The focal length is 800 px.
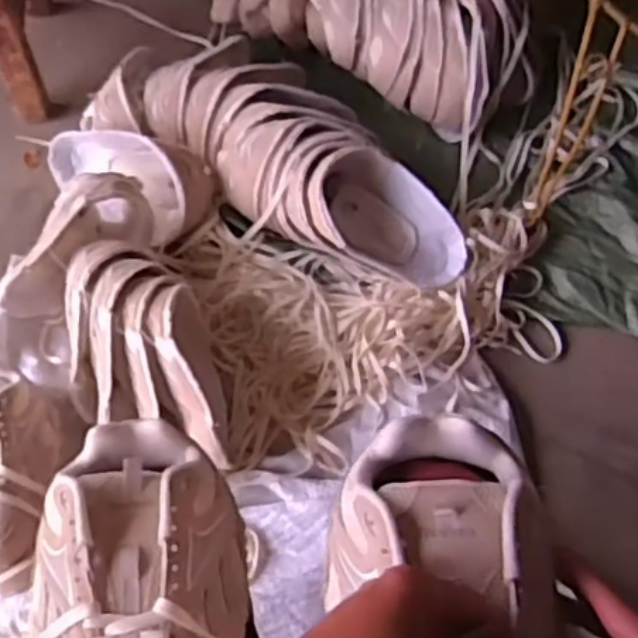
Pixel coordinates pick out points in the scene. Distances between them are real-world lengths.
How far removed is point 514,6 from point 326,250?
20.86 inches

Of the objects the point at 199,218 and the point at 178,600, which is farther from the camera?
the point at 199,218

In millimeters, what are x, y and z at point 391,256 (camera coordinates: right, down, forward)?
(106, -91, 1172)

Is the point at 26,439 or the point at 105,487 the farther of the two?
the point at 26,439

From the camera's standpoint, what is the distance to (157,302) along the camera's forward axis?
967mm

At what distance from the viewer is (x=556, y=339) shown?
1.141 m

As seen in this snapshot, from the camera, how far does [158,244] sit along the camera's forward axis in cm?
117.8

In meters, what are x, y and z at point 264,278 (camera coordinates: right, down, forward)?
(-0.078, -0.057, 1.150)

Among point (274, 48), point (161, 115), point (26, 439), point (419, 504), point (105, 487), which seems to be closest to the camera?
point (419, 504)

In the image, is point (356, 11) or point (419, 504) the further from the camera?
point (356, 11)

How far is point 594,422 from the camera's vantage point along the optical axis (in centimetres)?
111.3

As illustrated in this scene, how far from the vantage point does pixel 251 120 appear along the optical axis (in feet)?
3.832

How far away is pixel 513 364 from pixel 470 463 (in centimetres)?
66.6

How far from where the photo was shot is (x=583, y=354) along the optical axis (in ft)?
3.764

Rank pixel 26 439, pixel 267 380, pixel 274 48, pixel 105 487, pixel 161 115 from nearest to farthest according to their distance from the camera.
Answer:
pixel 105 487 < pixel 26 439 < pixel 267 380 < pixel 161 115 < pixel 274 48

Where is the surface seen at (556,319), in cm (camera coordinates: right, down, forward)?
(34.0, 0.2, 115.2)

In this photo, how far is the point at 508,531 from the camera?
1.411ft

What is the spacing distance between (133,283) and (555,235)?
63.9 centimetres

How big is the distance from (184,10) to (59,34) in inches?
8.93

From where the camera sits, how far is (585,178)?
1316 millimetres

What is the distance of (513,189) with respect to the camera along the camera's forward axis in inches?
50.66

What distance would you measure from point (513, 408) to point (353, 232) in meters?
0.341

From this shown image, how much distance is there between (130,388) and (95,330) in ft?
0.282
